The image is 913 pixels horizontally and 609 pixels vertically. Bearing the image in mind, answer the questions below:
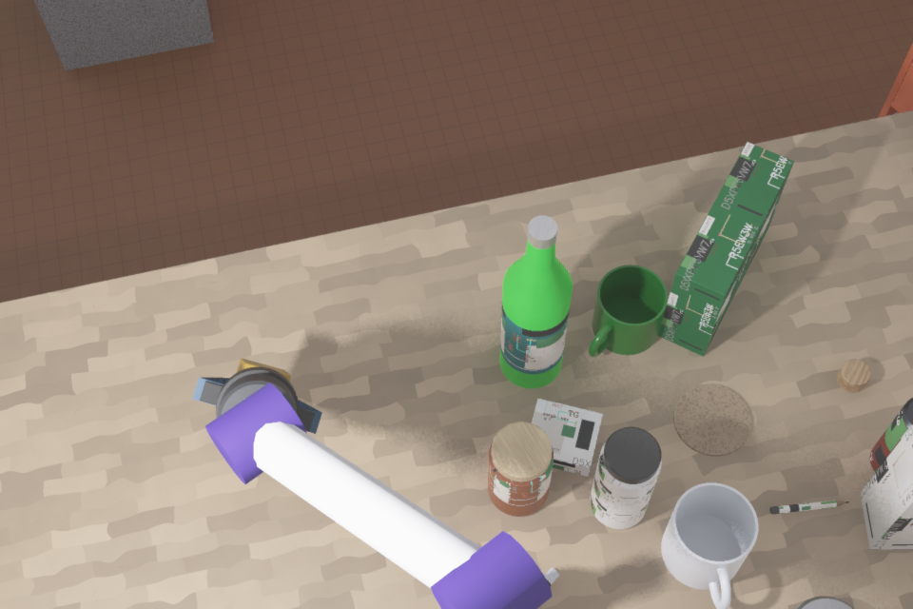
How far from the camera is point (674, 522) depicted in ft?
4.32

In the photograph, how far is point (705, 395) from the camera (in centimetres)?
148.6

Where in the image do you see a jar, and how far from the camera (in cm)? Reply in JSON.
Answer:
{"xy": [519, 468], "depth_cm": 131.8}

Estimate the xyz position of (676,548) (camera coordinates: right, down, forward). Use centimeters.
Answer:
(23.5, 26.1, 132.5)

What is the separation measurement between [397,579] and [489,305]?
1.198 ft

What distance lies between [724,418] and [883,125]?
0.51m

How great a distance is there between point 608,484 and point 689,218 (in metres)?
0.45

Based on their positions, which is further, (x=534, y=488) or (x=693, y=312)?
(x=693, y=312)

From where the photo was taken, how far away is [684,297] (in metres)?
1.43

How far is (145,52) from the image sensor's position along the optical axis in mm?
2921

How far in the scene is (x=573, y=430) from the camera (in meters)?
1.44

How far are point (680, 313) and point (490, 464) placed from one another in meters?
0.30

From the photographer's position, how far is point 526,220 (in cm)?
161.4

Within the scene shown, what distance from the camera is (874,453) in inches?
56.17

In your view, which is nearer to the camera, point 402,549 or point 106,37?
point 402,549

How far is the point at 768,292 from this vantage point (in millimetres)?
1558

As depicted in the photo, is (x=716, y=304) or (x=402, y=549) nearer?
(x=402, y=549)

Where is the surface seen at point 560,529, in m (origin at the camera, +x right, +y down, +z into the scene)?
(0.119, 0.256, 1.411)
